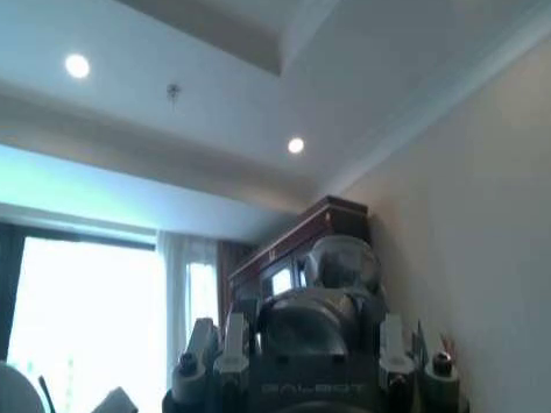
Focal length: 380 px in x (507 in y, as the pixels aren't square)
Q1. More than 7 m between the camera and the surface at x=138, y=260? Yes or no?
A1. no

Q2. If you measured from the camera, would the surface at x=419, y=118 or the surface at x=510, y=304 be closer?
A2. surface at x=510, y=304

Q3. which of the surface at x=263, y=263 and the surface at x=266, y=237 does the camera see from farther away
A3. surface at x=266, y=237

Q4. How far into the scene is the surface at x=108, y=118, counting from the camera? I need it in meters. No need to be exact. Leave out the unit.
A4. 2.6

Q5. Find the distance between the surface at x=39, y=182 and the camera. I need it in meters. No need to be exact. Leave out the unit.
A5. 2.7

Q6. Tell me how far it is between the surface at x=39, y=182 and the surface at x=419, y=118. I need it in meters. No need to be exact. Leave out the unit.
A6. 2.7

